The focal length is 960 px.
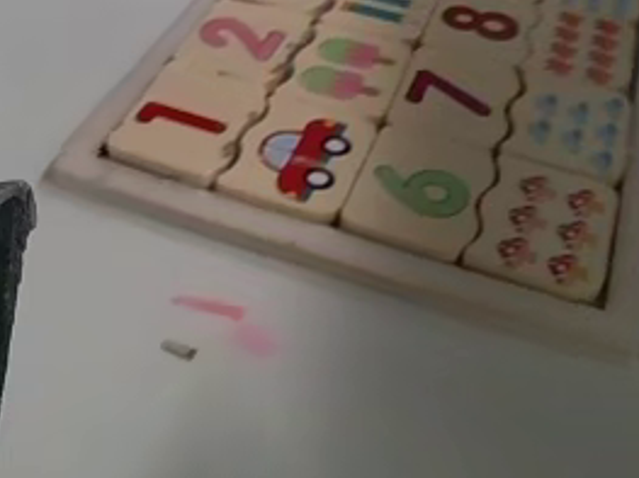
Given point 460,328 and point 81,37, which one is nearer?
point 460,328

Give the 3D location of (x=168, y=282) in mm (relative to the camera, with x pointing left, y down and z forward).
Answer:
(30, 8, 193)

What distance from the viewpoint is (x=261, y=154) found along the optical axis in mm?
216

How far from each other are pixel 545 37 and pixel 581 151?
0.048 m

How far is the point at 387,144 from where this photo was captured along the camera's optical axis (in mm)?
222

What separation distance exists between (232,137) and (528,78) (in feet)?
0.266

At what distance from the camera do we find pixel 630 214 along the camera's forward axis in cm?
21.7

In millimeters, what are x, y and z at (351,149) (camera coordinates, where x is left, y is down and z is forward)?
(-7, -21, 220)

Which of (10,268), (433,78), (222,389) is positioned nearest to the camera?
(10,268)

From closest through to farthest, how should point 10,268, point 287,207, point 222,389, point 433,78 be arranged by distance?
point 10,268
point 222,389
point 287,207
point 433,78

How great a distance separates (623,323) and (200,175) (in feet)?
0.302

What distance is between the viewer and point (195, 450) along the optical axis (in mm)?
167

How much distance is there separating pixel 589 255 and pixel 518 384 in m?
0.037

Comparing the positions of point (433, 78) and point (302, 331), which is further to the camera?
point (433, 78)

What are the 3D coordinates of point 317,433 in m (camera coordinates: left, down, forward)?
(0.001, 0.033, 0.172)

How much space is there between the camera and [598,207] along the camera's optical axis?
0.706 ft

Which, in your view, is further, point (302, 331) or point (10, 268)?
point (302, 331)

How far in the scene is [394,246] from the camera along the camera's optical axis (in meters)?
0.203

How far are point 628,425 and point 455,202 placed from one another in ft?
0.190

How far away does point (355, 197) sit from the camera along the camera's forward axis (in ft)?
0.685

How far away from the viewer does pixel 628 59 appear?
0.848 ft

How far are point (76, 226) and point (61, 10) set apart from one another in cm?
8.7

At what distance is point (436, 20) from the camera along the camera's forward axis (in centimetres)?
26.3
